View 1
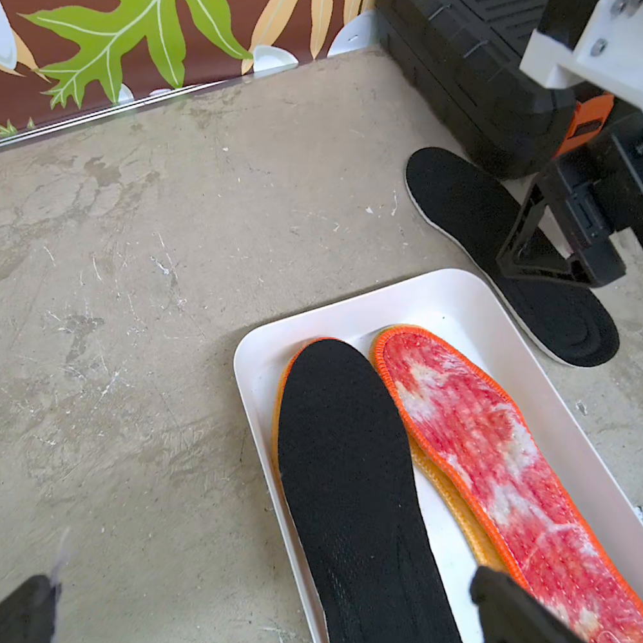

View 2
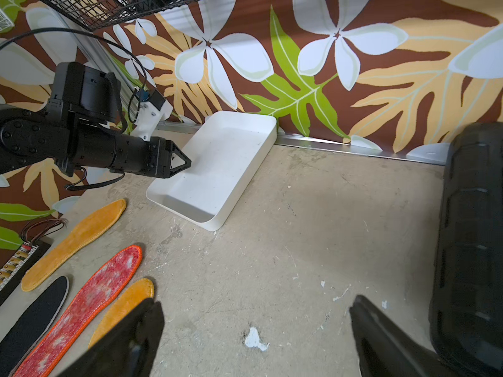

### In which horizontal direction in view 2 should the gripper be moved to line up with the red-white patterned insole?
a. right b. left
b. left

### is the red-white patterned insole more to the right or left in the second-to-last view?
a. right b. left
a. right

